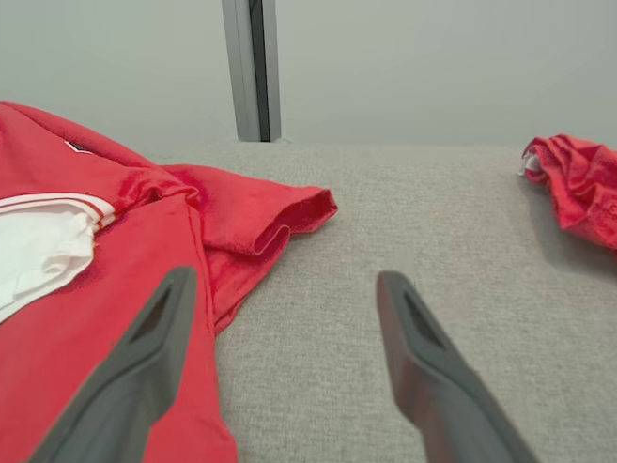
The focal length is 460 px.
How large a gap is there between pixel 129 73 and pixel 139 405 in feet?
2.370

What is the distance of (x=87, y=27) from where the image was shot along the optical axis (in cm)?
66.8

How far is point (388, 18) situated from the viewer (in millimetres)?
643

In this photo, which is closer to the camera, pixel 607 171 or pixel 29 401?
pixel 29 401

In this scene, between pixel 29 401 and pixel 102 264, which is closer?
pixel 29 401

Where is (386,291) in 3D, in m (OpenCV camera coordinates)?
(0.017, 0.013, 0.100)

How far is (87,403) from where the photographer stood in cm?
6.9

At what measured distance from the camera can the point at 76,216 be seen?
0.267 m

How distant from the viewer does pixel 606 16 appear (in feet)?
2.022

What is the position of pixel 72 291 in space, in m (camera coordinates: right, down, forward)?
(-0.117, 0.030, 0.223)

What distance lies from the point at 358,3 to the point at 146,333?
25.52 inches

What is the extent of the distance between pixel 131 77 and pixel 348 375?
65.5 centimetres

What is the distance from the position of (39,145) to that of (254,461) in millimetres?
279

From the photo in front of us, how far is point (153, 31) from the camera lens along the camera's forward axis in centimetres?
66.7

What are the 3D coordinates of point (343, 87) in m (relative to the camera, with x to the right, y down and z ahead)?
(0.051, -0.213, 0.698)

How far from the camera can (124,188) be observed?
29.4 cm

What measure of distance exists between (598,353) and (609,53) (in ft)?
1.956

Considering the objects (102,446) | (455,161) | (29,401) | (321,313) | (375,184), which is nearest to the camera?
(102,446)

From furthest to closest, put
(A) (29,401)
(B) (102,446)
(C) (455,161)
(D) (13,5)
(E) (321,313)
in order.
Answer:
(D) (13,5), (C) (455,161), (E) (321,313), (A) (29,401), (B) (102,446)

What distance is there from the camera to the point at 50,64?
698 mm

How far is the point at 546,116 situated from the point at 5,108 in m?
0.680

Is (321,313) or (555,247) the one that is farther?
(555,247)

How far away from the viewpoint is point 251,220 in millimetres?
247
